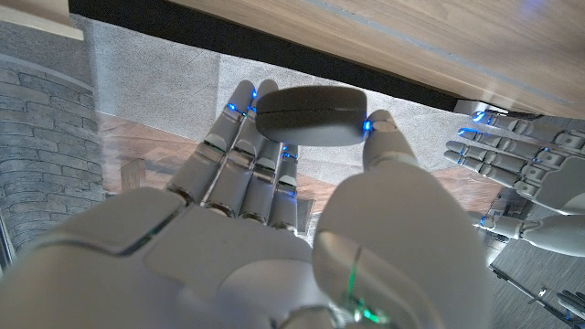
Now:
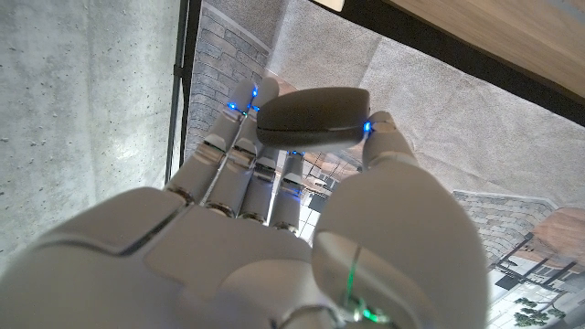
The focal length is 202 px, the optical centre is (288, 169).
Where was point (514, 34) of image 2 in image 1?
[329, 37]
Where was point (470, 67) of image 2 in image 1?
[319, 70]
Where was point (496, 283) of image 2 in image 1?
hidden
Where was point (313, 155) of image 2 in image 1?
hidden
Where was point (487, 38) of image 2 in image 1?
[318, 42]
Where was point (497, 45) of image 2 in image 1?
[329, 47]
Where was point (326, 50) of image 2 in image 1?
[165, 78]
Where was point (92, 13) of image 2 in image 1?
out of view
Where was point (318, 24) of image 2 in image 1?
[144, 50]
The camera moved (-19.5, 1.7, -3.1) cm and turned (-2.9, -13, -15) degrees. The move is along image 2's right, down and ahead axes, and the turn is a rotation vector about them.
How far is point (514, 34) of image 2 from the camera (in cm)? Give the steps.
In image 1: (329, 37)
Lens distortion: small, but non-square pixels can throw off triangulation
Depth by eye ≈ 37.5 cm
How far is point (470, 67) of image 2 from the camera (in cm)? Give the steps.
In image 1: (319, 70)
Lens distortion: small, but non-square pixels can throw off triangulation
Depth by eye ≈ 49.4 cm
